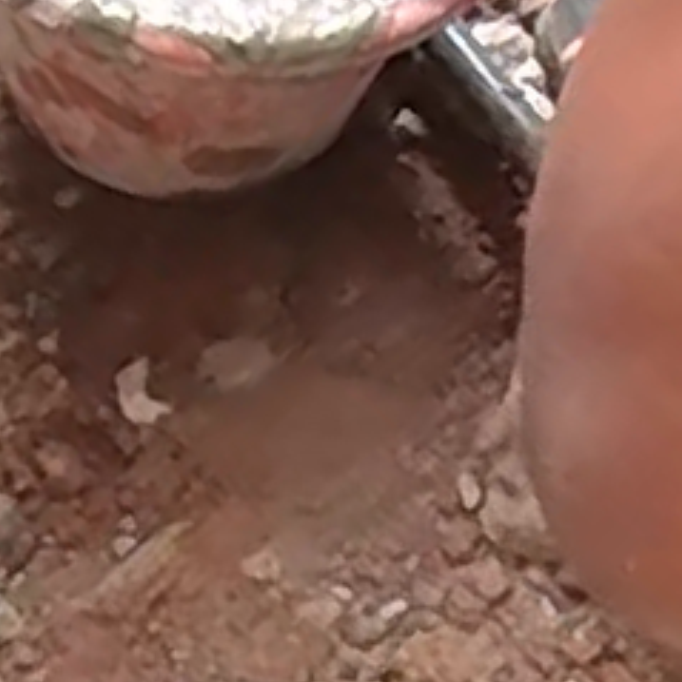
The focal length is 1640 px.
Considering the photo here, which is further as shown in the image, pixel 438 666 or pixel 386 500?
pixel 386 500

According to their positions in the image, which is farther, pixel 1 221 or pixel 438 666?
pixel 1 221

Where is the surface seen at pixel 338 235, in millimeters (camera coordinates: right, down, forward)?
(-1, -50, 785)

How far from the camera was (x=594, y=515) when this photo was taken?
0.202 m

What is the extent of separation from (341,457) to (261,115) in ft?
0.510

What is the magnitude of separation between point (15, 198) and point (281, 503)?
0.202 m

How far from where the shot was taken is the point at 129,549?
2.301 feet

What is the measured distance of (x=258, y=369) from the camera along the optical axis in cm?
75.2

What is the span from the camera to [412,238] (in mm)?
783

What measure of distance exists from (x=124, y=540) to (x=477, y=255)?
214 mm

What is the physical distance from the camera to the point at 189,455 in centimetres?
72.4

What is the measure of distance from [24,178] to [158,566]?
21.4 cm

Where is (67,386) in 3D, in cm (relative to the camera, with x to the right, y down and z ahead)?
(-12.4, 2.1, 74.2)

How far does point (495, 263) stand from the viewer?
0.774 m

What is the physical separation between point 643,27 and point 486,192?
61.4cm

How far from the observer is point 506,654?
68.7 cm

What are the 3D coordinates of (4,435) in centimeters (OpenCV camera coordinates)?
(-14.9, 4.2, 72.6)

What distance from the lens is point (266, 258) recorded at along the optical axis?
30.80 inches

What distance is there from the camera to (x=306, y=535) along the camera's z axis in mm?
713

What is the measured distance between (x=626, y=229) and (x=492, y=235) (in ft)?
1.970
